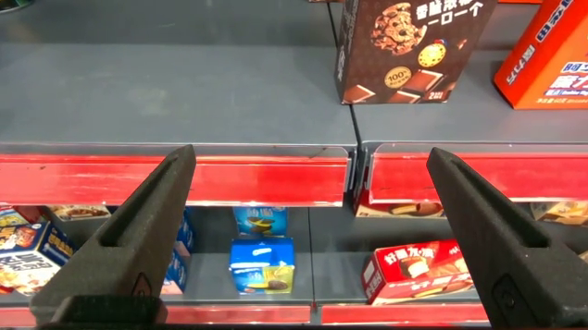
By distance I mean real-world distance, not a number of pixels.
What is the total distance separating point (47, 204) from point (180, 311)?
37.5 cm

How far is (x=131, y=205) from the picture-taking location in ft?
0.282

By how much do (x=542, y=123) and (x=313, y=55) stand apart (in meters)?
0.198

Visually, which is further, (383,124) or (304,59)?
(304,59)

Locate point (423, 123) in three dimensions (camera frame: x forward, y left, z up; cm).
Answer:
(23.2, -9.9, 3.2)

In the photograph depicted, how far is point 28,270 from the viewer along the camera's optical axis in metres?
0.461

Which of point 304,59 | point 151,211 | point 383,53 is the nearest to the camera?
point 151,211

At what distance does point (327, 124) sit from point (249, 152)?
63 millimetres

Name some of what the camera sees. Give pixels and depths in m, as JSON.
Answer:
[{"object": "red rail", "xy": [266, 179], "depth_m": 0.222}]

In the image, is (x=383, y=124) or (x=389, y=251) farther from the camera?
(x=389, y=251)

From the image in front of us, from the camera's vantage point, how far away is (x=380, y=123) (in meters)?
0.232

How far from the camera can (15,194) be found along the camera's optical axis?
0.731 ft

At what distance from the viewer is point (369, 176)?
0.725 ft

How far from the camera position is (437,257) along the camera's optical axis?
467mm

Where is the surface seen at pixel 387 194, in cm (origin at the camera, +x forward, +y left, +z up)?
(22.9, -7.0, -2.2)

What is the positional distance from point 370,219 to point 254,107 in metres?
0.453

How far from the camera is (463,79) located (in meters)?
0.271

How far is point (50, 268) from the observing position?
466 mm
